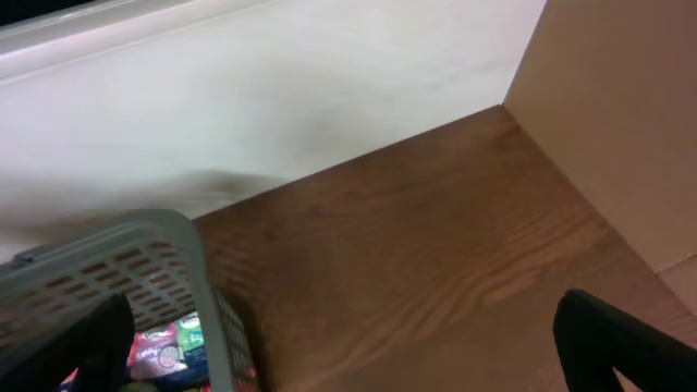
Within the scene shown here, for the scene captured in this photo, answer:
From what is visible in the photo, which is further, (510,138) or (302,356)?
(510,138)

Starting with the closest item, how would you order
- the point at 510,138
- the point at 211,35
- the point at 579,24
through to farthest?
the point at 211,35 → the point at 579,24 → the point at 510,138

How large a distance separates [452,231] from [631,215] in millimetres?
274

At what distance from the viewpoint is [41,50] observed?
0.352 meters

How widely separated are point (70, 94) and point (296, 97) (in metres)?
0.278

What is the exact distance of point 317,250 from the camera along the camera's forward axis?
62.6 cm

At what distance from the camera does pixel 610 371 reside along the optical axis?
0.079 meters

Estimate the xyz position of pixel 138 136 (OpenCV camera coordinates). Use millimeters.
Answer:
(-283, -80, 482)

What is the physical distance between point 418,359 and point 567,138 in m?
0.452

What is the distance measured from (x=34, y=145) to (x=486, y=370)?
672 millimetres

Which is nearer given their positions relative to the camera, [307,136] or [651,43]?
[651,43]

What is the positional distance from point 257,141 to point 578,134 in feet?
1.755

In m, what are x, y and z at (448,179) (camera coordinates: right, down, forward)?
(0.197, -0.030, 0.677)

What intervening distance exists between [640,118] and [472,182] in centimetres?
26.4

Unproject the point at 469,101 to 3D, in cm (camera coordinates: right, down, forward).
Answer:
(25.0, -18.6, 70.8)

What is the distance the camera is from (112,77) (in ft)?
1.323

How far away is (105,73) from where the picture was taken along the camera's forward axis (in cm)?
39.7

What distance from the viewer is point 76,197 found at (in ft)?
1.734

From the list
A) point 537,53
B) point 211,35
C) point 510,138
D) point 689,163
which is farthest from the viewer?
point 510,138

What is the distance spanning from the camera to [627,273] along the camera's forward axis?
0.555 metres

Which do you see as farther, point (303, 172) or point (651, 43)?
point (303, 172)

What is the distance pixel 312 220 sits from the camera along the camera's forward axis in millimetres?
658

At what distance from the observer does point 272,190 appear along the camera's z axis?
70.1 cm
